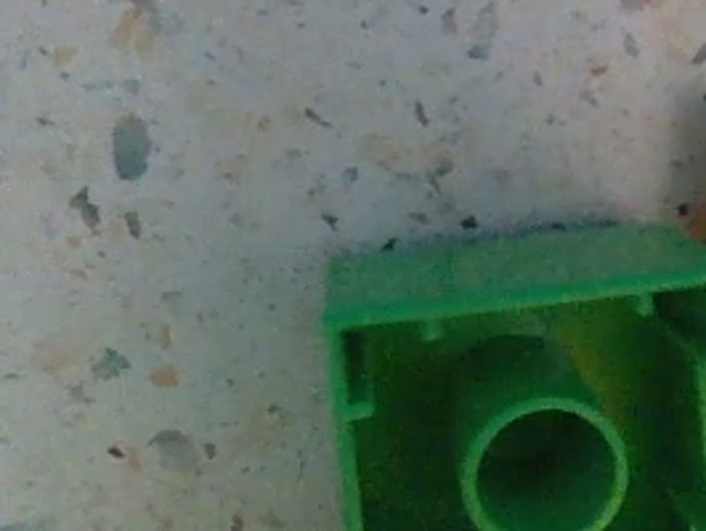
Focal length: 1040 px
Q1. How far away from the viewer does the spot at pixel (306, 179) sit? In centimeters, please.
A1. Close to 9.5 centimeters.

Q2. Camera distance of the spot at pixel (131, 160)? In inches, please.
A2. 3.7 inches or so.

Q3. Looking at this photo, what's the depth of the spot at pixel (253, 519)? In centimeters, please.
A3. About 10.3 centimeters from the camera.

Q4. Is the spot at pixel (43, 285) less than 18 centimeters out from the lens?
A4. Yes.

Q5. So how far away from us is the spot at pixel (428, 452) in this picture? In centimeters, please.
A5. Roughly 9.3 centimeters.

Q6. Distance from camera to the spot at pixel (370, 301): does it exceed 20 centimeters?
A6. No.

